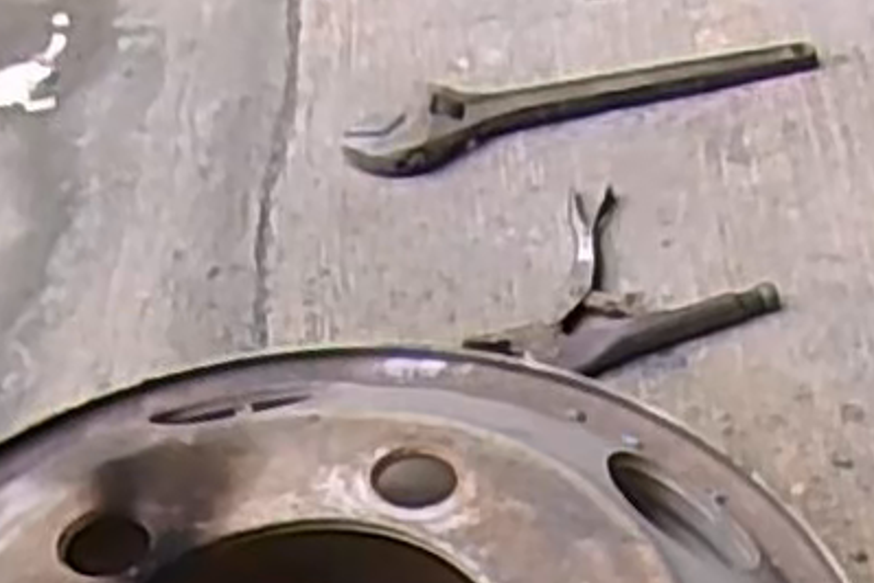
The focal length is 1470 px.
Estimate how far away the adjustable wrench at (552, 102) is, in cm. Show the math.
Edges: (348, 162), (801, 42)
True size parallel to the image plane ≈ 36.3 cm
Apparent size = √((801 - 348)² + (162 - 42)²) = 469 px
Distance from the camera = focal length · true size / apparent size = 1470 · 36.3 / 469 = 113.8 cm
